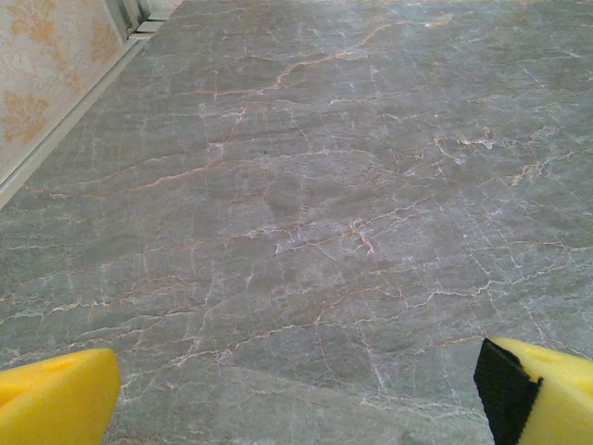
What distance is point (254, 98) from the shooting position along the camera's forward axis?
0.280 meters

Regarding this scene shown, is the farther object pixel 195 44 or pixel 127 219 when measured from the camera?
pixel 195 44

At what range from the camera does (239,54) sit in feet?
1.064

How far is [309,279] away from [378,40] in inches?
9.67

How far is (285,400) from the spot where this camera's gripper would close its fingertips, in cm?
6.5

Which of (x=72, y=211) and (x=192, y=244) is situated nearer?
(x=192, y=244)

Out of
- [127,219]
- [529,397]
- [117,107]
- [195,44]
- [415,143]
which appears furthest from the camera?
[195,44]

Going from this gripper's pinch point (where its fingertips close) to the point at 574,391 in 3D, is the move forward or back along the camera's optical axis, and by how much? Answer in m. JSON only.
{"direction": "back", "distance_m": 0.030}

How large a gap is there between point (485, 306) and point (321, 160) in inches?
4.87

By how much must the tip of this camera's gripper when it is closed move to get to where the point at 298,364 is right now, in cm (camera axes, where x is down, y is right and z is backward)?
(2.6, 0.2, -6.2)

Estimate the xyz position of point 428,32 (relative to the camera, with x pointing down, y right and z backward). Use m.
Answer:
(-0.170, 0.122, -0.323)

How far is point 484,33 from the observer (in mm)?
315

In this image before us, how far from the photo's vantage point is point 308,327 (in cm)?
16.5

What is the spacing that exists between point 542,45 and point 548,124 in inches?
4.22

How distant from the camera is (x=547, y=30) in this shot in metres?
0.310

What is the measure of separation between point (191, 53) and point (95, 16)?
0.161m

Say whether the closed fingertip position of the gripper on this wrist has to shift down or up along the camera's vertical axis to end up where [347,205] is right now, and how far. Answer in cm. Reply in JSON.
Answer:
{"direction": "up", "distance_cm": 4.5}

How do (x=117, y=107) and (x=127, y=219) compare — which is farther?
(x=117, y=107)

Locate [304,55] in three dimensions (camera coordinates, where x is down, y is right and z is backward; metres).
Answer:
(-0.146, 0.011, -0.314)

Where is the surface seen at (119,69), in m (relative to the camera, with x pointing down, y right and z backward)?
(-0.138, -0.156, -0.326)

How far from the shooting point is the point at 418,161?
0.224 meters

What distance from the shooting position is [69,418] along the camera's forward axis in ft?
0.248

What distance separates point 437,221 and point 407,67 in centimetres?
15.6

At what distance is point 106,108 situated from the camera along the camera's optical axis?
28.8cm

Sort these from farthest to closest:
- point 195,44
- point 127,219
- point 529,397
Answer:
point 195,44 → point 127,219 → point 529,397

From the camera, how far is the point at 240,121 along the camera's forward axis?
263 millimetres

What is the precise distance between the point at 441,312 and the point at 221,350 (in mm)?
100
